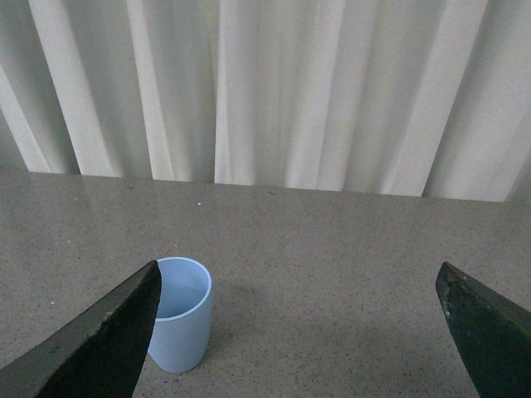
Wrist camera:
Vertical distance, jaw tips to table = 26 centimetres
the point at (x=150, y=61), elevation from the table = 25 centimetres
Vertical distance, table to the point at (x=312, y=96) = 20 centimetres
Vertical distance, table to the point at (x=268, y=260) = 0 centimetres
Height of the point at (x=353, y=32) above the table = 30 centimetres
